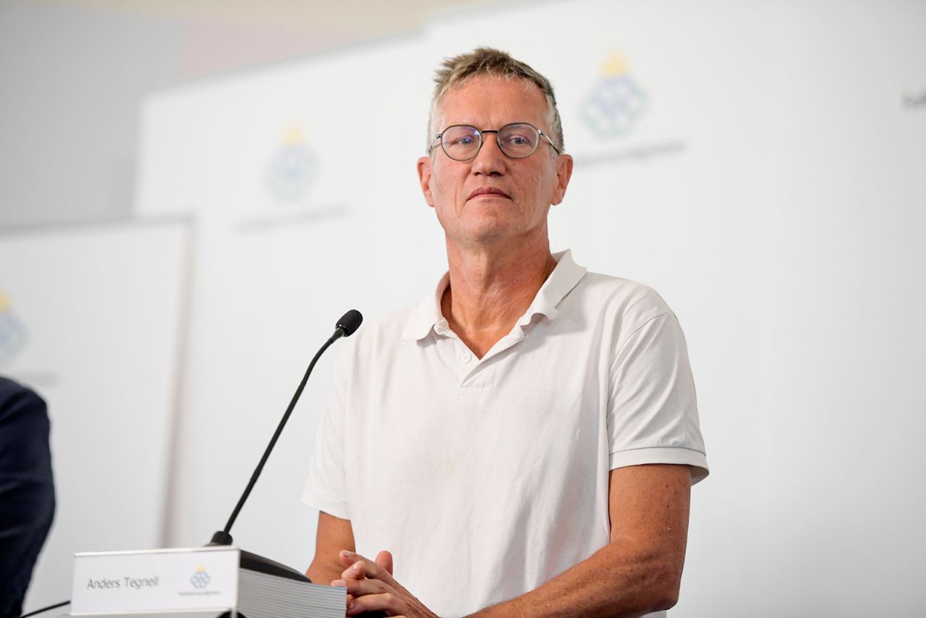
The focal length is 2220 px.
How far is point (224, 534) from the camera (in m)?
2.15
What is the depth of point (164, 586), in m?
1.99
